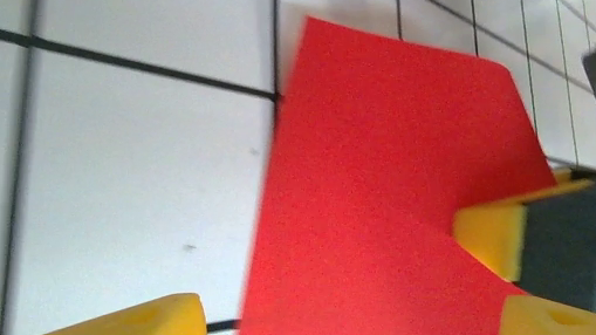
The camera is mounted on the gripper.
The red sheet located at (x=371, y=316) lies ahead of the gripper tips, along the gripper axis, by 0.088 metres.
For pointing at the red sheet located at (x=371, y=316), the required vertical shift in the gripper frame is down.
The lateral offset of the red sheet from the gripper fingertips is 0.011 metres to the right.
